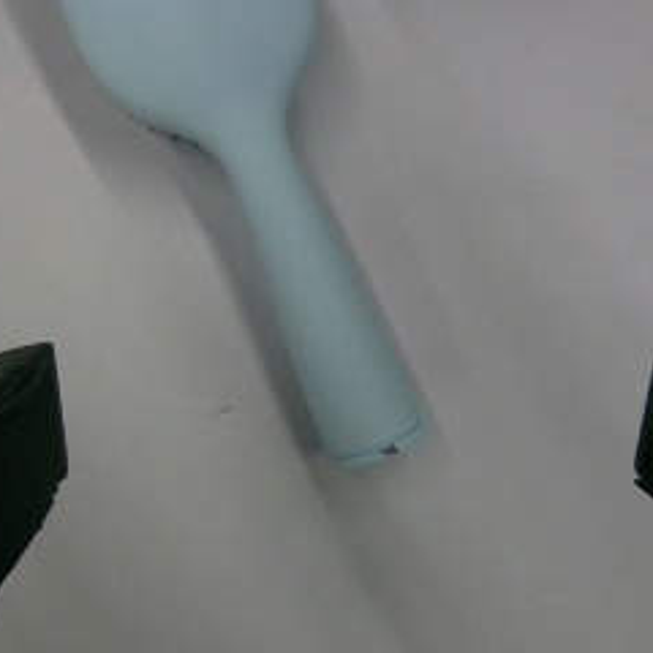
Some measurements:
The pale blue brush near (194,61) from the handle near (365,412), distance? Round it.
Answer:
Approximately 11 centimeters
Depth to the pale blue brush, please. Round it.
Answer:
Approximately 16 centimeters
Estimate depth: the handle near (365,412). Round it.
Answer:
Approximately 16 centimeters
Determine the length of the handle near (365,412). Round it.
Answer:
Approximately 10 centimeters
